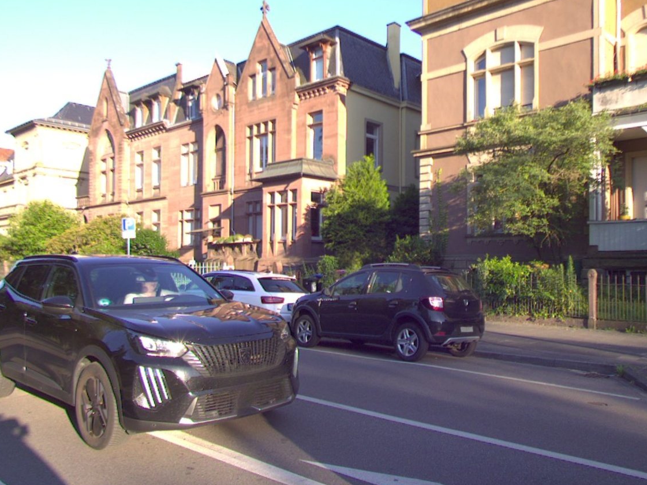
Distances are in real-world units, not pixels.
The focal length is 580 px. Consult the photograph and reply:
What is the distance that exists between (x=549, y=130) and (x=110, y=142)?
36.9m

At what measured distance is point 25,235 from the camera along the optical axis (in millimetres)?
38508

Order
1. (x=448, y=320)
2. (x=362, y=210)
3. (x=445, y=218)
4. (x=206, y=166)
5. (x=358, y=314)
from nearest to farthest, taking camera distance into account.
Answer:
(x=448, y=320), (x=358, y=314), (x=445, y=218), (x=362, y=210), (x=206, y=166)

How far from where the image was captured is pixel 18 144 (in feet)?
185

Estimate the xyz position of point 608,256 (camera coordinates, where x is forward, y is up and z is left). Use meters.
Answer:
(16.31, -0.39, -8.38)

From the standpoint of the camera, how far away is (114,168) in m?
42.3

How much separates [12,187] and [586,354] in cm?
6020

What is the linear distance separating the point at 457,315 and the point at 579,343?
3572 mm

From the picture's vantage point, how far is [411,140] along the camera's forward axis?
3116 cm

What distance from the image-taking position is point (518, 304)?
593 inches

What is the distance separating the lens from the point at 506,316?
14.4 metres

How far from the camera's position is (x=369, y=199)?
23.6 meters

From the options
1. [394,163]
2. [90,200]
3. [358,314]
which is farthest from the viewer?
[90,200]

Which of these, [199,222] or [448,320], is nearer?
[448,320]

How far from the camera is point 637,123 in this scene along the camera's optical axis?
16.0 m

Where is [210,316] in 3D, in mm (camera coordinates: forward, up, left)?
(4982, -616, 948)

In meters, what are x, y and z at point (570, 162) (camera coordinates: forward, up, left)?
(16.55, 2.30, -7.32)

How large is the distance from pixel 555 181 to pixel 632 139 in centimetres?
376

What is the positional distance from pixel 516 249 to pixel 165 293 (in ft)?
49.9

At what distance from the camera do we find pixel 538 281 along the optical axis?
15.1 metres

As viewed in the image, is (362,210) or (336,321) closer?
(336,321)

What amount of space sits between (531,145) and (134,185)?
31699 mm

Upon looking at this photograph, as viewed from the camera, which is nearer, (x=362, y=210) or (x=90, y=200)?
(x=362, y=210)
